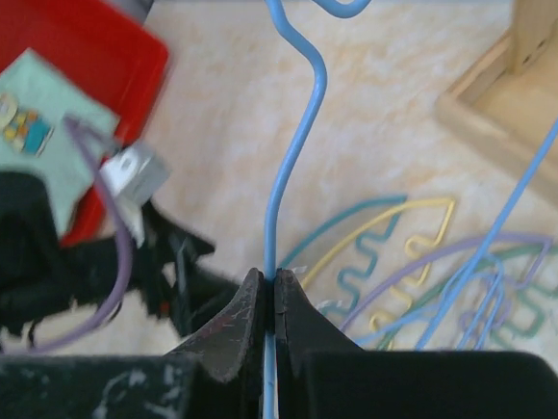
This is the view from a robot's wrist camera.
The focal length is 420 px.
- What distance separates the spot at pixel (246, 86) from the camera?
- Approximately 63.6 cm.
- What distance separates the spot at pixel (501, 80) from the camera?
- Approximately 47.9 cm.
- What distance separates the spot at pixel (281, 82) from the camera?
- Approximately 61.4 cm.
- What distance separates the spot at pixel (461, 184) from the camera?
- Approximately 46.9 cm.
